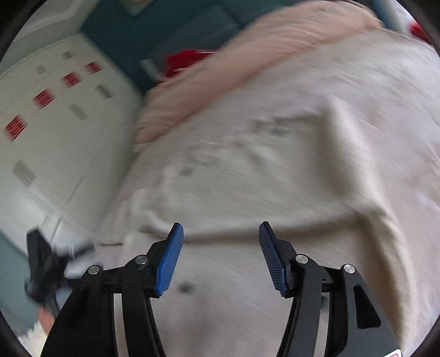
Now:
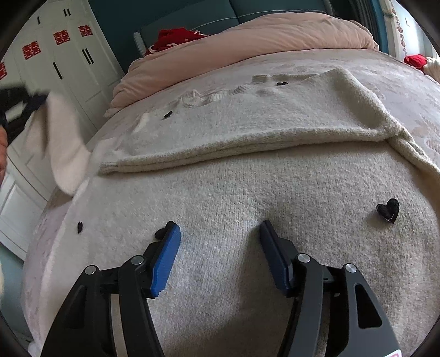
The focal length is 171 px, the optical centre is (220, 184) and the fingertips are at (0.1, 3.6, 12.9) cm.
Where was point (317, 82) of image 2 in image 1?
[305, 131]
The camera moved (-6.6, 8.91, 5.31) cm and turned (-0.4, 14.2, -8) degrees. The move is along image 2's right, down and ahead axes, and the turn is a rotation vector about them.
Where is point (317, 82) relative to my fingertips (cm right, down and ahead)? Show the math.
Match in image 1: (305, 131)
Lens distortion: too large to triangulate
Depth ~ 19.3 cm
Right of the camera ~ 14.6 cm
Down from the camera ~ -15.4 cm
Offset = (right, down, depth) - fingertips = (14.6, -15.4, 19.3) - (0.1, 3.6, 12.9) = (14.5, -19.0, 6.4) cm
Between the fingers? no
